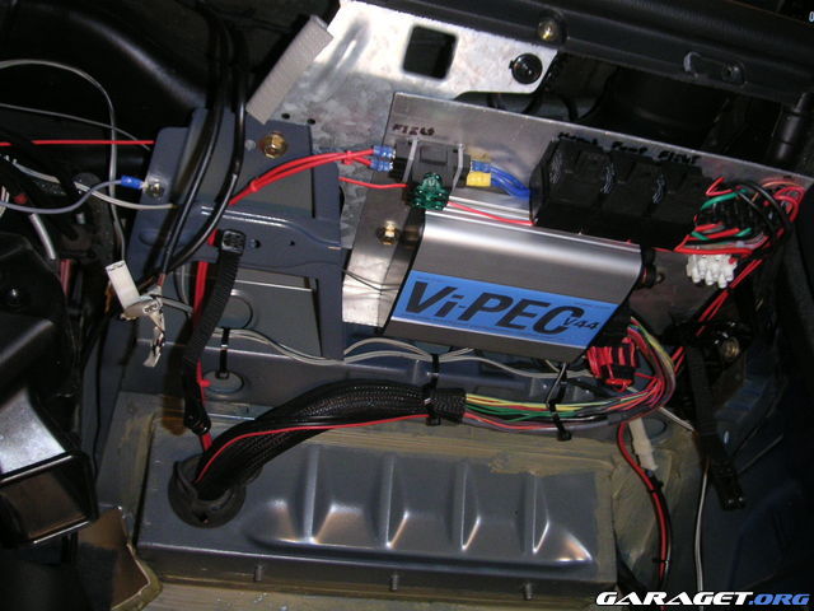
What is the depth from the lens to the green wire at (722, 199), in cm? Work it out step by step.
Opposite edges: (700, 209), (740, 194)
Actual span across the line of sight ≈ 2.3 cm
Span in the image = √((740 − 700)² + (209 − 194)²) = 43 px
Focal length ≈ 890 px
Depth = focal length × actual span / span in the image = 890 × 2.3 / 43 = 47.6 cm
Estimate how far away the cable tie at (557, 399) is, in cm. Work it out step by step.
Opposite edges: (560, 365), (563, 441)
Actual span across the line of sight ≈ 5.1 cm
Span in the image = √((563 − 560)² + (441 − 365)²) = 76 px
Depth = focal length × actual span / span in the image = 890 × 5.1 / 76 = 59.7 cm
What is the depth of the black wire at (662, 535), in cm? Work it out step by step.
Opposite edges: (652, 473), (664, 583)
Actual span across the line of sight ≈ 7.5 cm
Span in the image = √((664 − 652)² + (583 − 473)²) = 111 px
Depth = focal length × actual span / span in the image = 890 × 7.5 / 111 = 60.1 cm
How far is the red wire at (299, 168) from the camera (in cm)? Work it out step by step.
Opposite edges: (236, 192), (375, 153)
Actual span across the line of sight ≈ 8.4 cm
Span in the image = √((375 − 236)² + (192 − 153)²) = 144 px
Depth = focal length × actual span / span in the image = 890 × 8.4 / 144 = 51.9 cm
